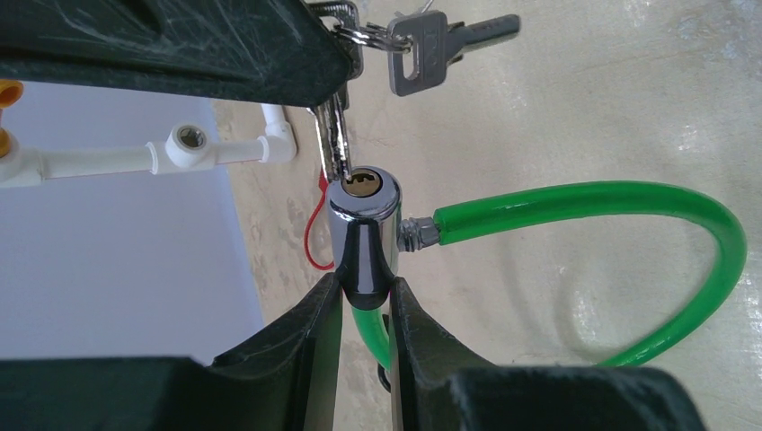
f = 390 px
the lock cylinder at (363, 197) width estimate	0.019 meters
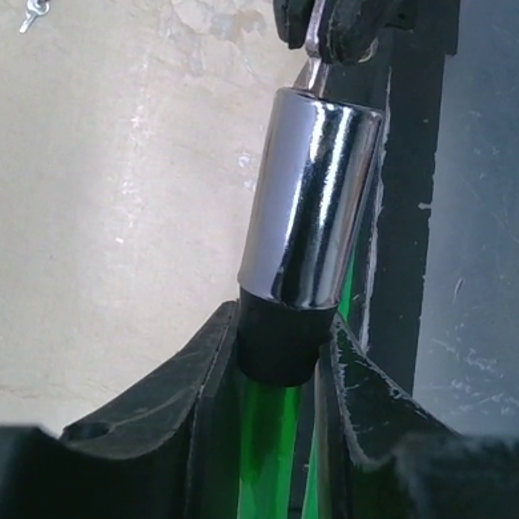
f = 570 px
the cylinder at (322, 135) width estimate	0.021 meters
